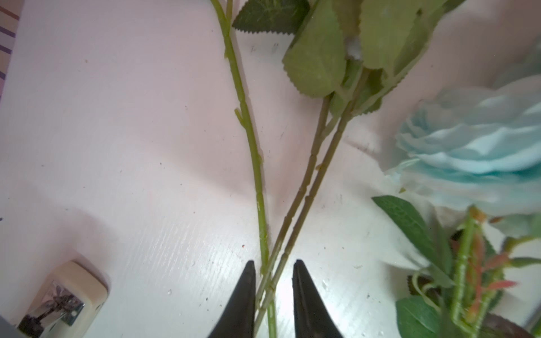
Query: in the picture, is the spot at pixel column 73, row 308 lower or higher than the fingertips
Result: lower
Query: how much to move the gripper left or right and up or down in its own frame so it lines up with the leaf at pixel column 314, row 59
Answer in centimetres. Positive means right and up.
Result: (1.9, 9.0)
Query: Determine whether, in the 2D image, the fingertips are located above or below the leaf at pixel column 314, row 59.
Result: below
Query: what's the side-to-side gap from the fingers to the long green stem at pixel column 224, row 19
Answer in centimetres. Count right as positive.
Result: -2.9
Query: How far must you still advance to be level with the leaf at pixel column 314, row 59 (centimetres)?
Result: 3.2
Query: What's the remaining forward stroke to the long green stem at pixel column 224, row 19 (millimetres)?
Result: 80
